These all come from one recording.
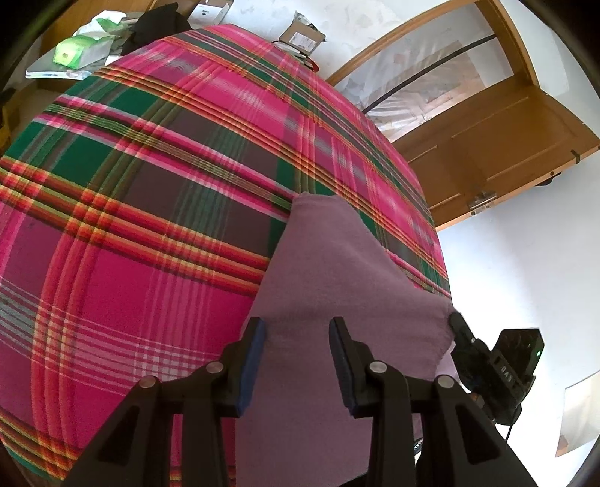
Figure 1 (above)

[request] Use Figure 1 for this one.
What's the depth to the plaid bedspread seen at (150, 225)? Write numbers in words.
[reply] one hundred nineteen millimetres
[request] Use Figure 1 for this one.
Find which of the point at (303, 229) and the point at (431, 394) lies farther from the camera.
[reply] the point at (303, 229)
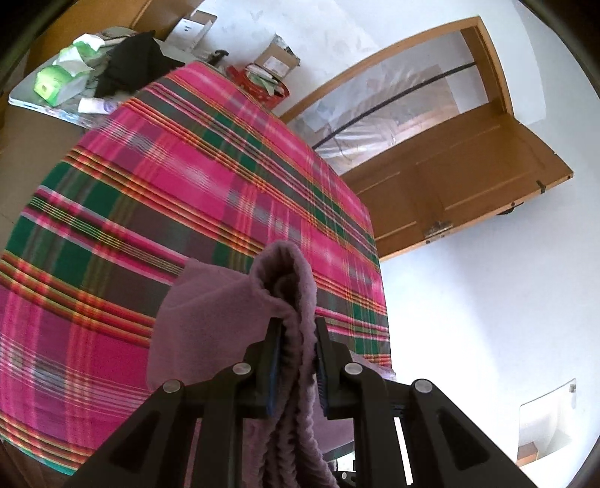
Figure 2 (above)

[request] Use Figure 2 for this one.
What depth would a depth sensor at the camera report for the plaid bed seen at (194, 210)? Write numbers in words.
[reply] two hundred sixty-six millimetres
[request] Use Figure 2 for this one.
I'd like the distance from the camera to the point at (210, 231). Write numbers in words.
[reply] two hundred seventy-five millimetres
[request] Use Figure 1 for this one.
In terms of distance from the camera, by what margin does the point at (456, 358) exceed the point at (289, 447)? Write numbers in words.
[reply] one hundred twenty-nine millimetres
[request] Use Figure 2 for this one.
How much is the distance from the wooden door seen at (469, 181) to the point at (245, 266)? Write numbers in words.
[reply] one thousand three hundred ninety-eight millimetres
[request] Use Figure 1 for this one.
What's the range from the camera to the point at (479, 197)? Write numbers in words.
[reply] eight hundred eighty-seven millimetres
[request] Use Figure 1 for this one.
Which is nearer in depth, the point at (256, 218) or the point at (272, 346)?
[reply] the point at (272, 346)
